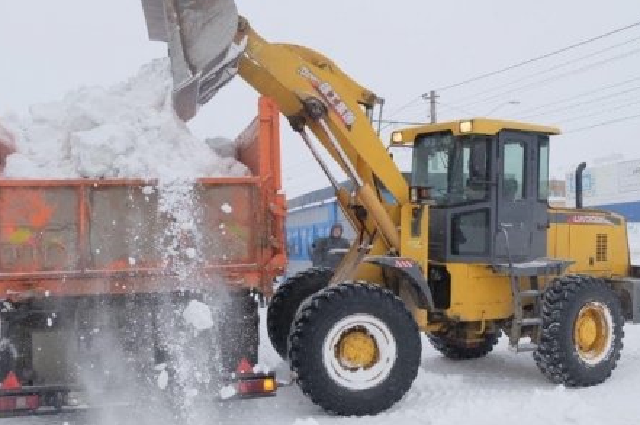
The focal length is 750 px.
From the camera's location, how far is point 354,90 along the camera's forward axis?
22.6 ft

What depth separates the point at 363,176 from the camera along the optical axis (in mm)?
6894

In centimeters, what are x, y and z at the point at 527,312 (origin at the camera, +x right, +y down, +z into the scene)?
(200, 96, 733)

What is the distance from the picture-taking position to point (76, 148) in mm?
5320

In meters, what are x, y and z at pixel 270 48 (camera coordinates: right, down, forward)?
(-0.42, -1.41, 6.43)

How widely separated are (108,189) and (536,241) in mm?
4205

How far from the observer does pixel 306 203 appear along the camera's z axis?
2011 centimetres

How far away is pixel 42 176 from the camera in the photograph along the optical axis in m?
5.20

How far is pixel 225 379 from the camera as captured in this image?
5.24 metres

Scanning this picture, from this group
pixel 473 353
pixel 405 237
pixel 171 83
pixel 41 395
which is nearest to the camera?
pixel 41 395

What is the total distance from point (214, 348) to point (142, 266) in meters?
0.77

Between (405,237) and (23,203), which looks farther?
(405,237)

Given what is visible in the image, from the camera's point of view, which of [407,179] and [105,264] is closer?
[105,264]

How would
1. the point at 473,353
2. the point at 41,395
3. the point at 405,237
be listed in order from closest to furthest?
1. the point at 41,395
2. the point at 405,237
3. the point at 473,353

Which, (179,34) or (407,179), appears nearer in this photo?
(179,34)

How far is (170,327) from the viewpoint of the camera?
5223 mm

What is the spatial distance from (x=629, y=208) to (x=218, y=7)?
6018 centimetres

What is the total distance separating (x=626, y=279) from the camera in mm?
7991

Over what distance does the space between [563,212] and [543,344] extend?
153 centimetres

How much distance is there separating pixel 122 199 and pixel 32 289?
83 centimetres

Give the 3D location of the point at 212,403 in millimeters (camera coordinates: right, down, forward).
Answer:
(-843, 1502, 5941)

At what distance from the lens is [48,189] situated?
5.05m

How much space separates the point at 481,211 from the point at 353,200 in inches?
47.7
